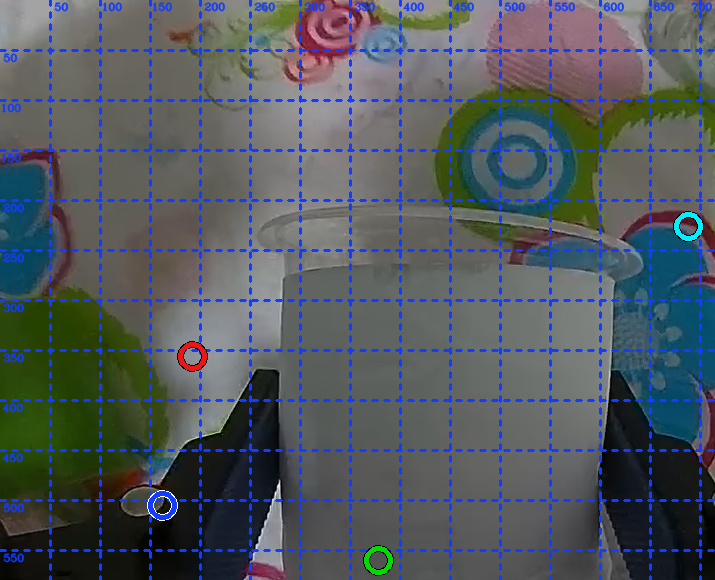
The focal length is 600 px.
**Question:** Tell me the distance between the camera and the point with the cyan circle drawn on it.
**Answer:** Roughly 16.7 centimetres

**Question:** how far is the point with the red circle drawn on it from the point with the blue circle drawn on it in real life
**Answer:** Roughly 9.1 centimetres

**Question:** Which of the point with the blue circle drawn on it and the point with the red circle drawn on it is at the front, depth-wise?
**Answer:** The point with the blue circle drawn on it

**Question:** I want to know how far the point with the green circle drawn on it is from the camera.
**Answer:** Roughly 8.8 centimetres

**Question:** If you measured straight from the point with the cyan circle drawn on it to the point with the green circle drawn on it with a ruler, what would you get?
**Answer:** Roughly 14.3 centimetres

